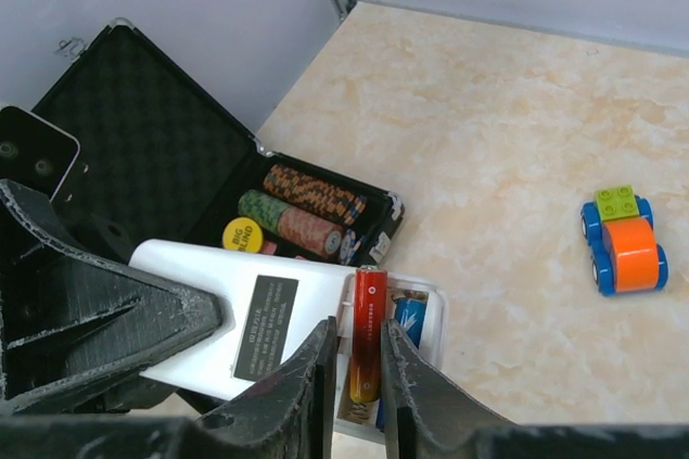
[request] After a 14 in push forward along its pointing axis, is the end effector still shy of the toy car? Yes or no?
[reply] no
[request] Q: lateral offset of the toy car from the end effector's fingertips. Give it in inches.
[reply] Best guess: 8.6 in right.
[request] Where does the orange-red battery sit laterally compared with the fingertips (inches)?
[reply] 0.1 in right to line up with the orange-red battery.
